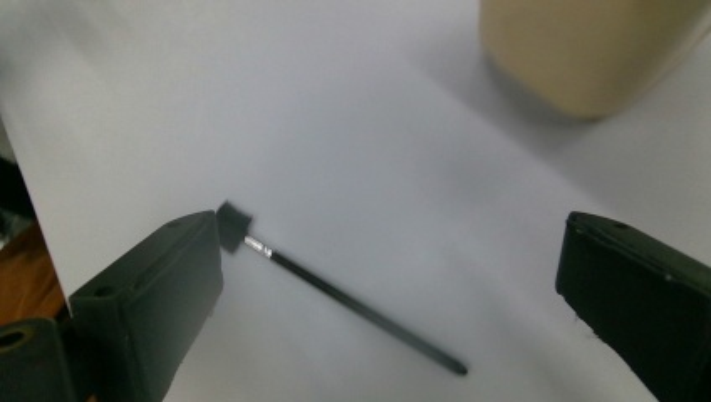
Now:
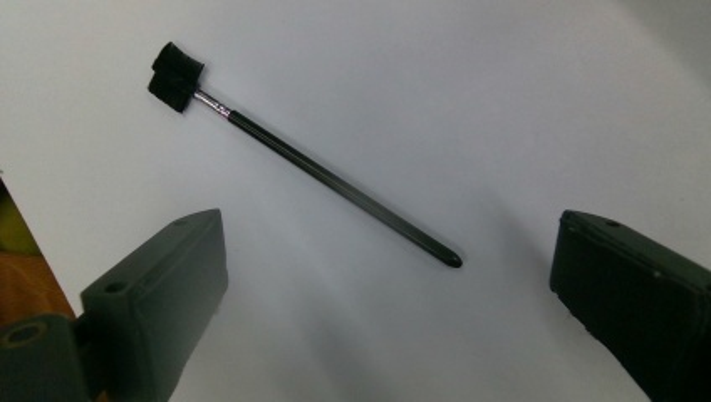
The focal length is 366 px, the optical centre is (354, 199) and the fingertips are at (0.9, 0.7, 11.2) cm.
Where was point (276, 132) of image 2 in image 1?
[309, 267]
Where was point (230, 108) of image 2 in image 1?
[272, 247]
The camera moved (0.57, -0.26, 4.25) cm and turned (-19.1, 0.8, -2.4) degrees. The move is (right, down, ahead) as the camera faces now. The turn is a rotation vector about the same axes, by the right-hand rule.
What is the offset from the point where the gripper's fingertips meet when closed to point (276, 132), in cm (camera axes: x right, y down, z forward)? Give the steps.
Same point in image 1: (309, 267)
Lens distortion: small
With the camera's turn undone = (309, 267) rotated by (19.1, -0.8, 2.4) degrees = (304, 142)
Shift in x = 304 - 276 = 28 px
Pixels from centre = 304 - 354 = -50 px
Depth = (focal length × move right - pixels from centre × move ahead) / shift = (366 × 0.57 - (-50) × 4.25) / 28 = (208.62 - (-212.5)) / 28 = 421.12 / 28 = 15.0 cm
Right of the camera = (x - centre x) × depth / focal length = (276 - 354) × 15.0 / 366 = -3.2 cm
Down from the camera = (y - centre y) × depth / focal length = (132 - 199) × 15.0 / 366 = -2.7 cm
Offset = (right, down, depth) - fingertips = (-3.2, -2.7, 15.0) - (0.9, 0.7, 11.2) = (-4.1, -3.4, 3.8) cm
Would closing now pinch that exact spot? no
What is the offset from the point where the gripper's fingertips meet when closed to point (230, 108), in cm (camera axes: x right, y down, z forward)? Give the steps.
Same point in image 1: (272, 247)
Lens distortion: small
With the camera's turn undone = (272, 247) rotated by (19.1, -0.8, 2.4) degrees = (266, 120)
Shift in x = 266 - 230 = 36 px
Pixels from centre = 266 - 354 = -88 px
Depth = (focal length × move right - pixels from centre × move ahead) / shift = (366 × 0.57 - (-88) × 4.25) / 36 = (208.62 - (-374)) / 36 = 582.62 / 36 = 16.2 cm
Right of the camera = (x - centre x) × depth / focal length = (230 - 354) × 16.2 / 366 = -5.5 cm
Down from the camera = (y - centre y) × depth / focal length = (108 - 199) × 16.2 / 366 = -4.0 cm
Offset = (right, down, depth) - fingertips = (-5.5, -4.0, 16.2) - (0.9, 0.7, 11.2) = (-6.4, -4.7, 5.0) cm
Would closing now pinch that exact spot? no
